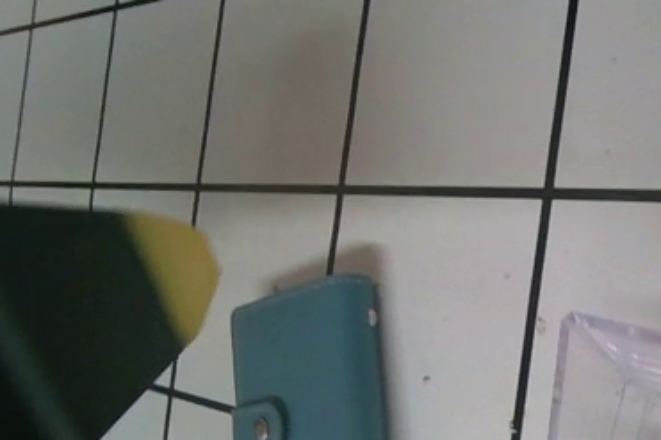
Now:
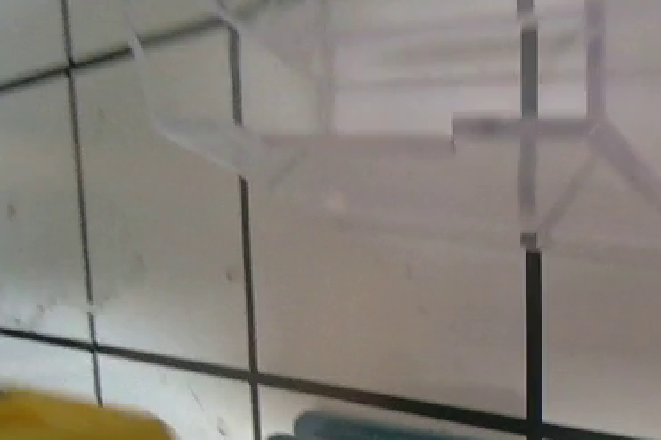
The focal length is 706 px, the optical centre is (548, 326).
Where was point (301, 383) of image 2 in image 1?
out of view
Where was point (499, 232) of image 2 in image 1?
out of view
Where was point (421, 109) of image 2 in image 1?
out of view
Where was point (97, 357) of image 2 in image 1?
out of view
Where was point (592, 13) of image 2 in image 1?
out of view
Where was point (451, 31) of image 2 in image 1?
out of view
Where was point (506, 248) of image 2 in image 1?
out of view
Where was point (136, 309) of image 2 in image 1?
out of view
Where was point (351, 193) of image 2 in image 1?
out of view
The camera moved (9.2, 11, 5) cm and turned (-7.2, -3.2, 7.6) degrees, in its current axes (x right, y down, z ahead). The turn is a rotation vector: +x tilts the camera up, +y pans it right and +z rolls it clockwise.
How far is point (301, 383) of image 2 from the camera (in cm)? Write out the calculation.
Same point in image 1: out of view, so can't triangulate
Depth by eye ≈ 19.2 cm
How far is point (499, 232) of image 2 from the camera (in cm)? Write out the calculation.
Same point in image 1: out of view, so can't triangulate
Depth by eye ≈ 14.8 cm
